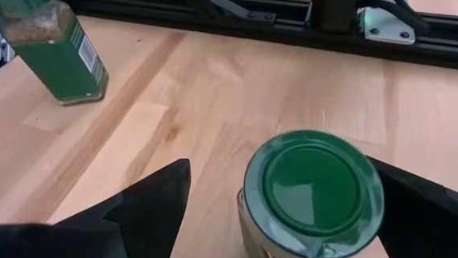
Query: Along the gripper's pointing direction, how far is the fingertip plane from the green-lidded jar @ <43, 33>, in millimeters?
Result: The green-lidded jar @ <43, 33>: 113 mm.
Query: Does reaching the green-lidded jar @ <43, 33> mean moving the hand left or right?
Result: Left.
